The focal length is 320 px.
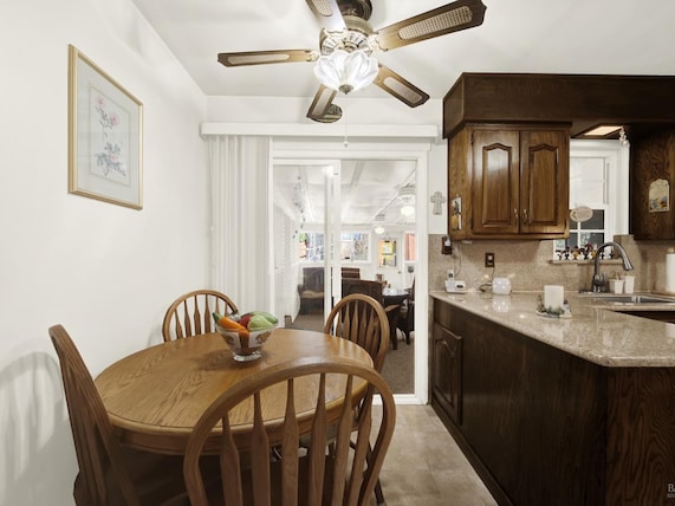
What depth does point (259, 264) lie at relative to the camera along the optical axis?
8.25 feet

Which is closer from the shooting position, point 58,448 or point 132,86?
point 58,448

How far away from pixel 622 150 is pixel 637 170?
0.25 meters

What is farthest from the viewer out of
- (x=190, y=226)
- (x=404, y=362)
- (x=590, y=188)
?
(x=404, y=362)

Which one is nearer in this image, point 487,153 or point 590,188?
point 487,153

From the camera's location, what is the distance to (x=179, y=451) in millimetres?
830

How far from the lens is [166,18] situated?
66.4 inches

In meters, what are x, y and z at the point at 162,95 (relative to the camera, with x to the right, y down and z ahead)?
(-1.05, -0.95, 1.90)

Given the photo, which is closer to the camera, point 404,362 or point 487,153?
point 487,153

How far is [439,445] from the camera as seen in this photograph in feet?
6.72

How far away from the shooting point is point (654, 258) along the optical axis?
2.70 meters

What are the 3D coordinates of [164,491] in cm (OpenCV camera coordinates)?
(-53, 73, 98)

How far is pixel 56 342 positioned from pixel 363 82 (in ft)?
4.77

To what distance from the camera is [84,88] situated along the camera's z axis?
4.13 feet

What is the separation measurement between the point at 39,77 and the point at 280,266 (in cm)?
286

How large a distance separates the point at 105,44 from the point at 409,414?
2870 millimetres

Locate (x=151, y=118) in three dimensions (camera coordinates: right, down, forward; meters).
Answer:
(-1.05, -0.76, 1.80)

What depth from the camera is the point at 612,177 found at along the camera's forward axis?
9.27 feet

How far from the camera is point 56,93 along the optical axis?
1.13 metres

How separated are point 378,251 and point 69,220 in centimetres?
779

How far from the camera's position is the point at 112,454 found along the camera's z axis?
2.69 ft

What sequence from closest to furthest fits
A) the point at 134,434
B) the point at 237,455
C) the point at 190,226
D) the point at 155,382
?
1. the point at 237,455
2. the point at 134,434
3. the point at 155,382
4. the point at 190,226

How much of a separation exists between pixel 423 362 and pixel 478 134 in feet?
5.88
